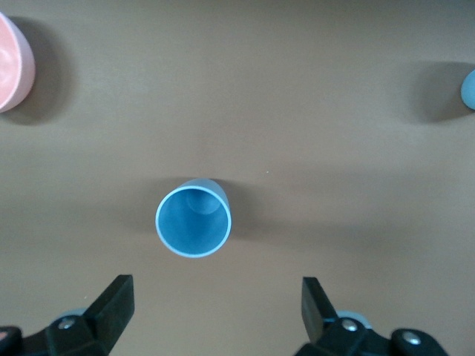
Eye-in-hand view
1. How far should the end effector advance along its axis to be level with the cup near (194,215)?
A. 149.5 centimeters
B. 23.4 centimeters
C. 80.6 centimeters
D. 43.5 centimeters
B.
2. Which way to the cup near (194,215) from the tool tip, left or right?
A. right
B. left
B.
